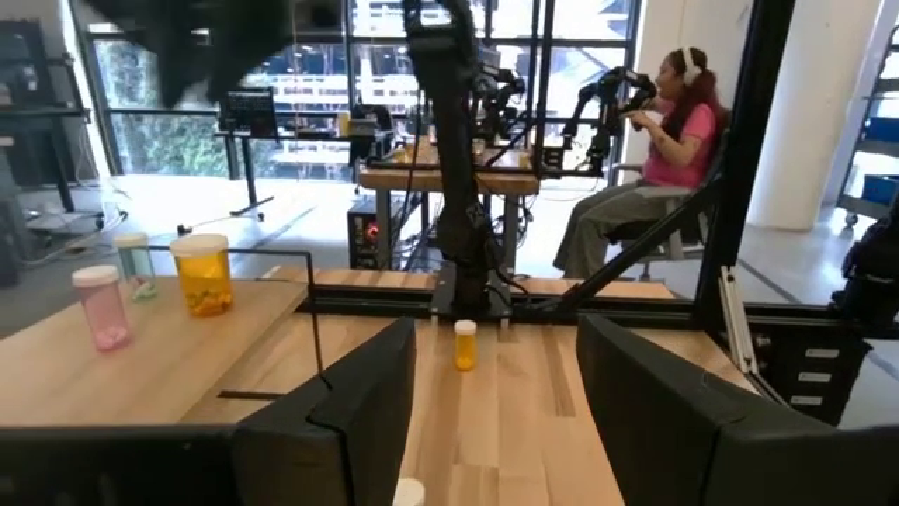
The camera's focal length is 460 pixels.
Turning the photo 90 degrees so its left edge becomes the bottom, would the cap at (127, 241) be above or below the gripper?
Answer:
below
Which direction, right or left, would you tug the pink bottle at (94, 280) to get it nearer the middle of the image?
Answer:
right
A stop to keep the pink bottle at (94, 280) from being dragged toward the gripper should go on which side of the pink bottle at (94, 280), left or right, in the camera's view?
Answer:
right
